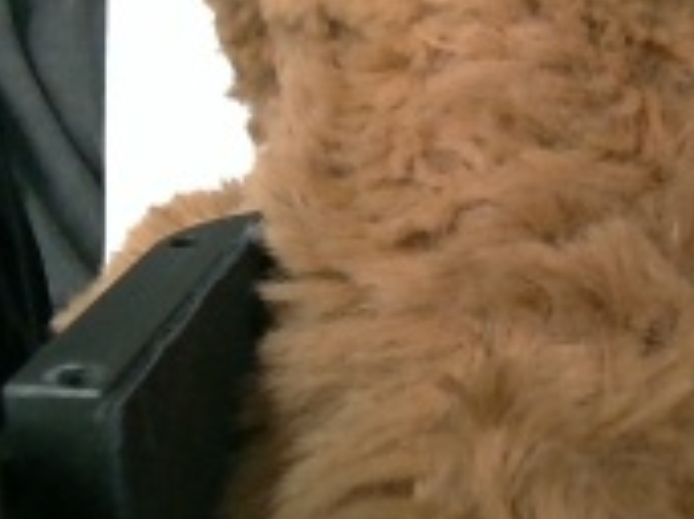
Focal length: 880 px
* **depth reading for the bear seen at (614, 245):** 3 inches
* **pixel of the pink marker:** not in frame
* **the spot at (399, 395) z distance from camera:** 3 inches
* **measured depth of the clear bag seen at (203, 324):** not in this picture
